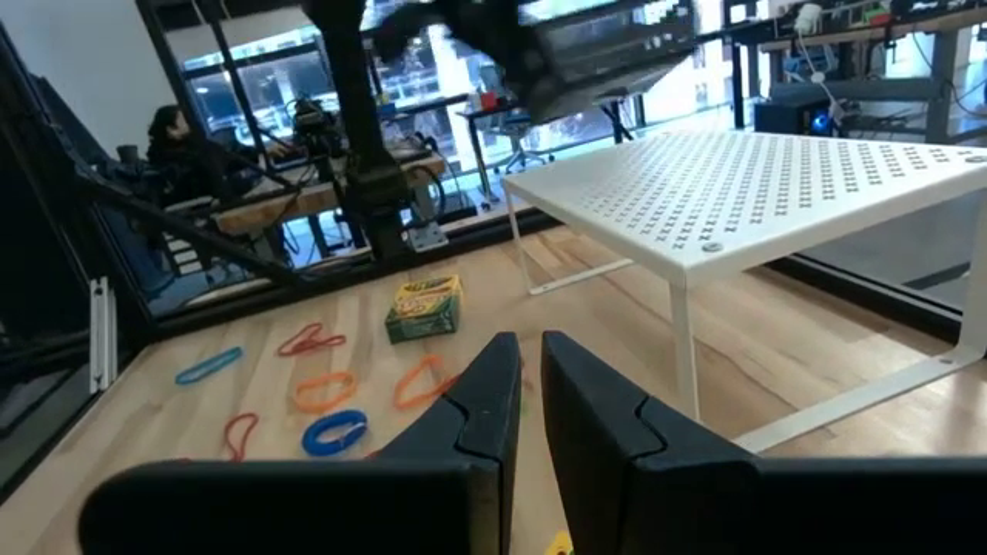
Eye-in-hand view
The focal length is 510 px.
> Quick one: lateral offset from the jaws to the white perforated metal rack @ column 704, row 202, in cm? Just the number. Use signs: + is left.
-12.2
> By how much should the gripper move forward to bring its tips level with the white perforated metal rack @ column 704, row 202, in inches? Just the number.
8.3
